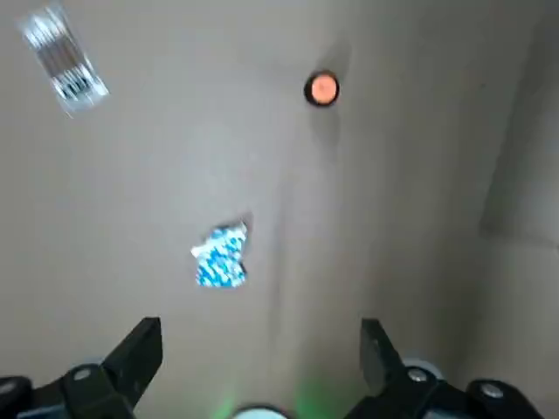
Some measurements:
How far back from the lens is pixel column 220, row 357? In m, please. About 0.651m
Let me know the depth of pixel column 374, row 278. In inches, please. About 23.1in
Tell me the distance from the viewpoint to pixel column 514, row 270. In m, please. About 0.573m
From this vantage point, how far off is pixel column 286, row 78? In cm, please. About 48.4cm
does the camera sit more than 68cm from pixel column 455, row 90 Nope
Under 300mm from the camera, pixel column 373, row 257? Nope
